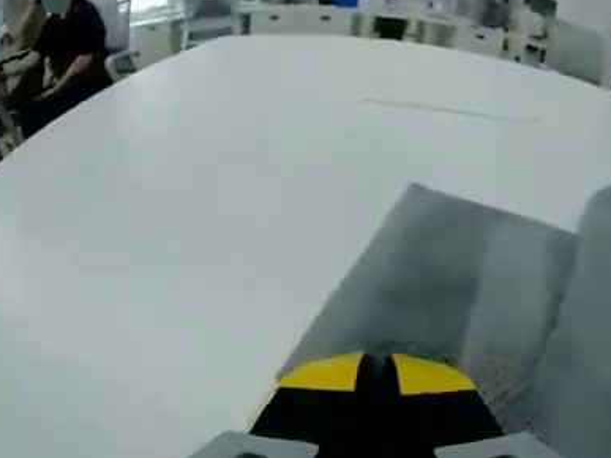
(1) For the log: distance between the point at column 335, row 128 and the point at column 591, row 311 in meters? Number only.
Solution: 0.271
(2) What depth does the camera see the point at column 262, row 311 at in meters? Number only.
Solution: 0.156
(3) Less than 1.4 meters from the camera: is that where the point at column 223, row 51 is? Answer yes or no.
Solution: yes
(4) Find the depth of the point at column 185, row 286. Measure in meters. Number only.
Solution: 0.168
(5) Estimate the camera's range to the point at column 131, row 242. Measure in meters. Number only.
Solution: 0.197
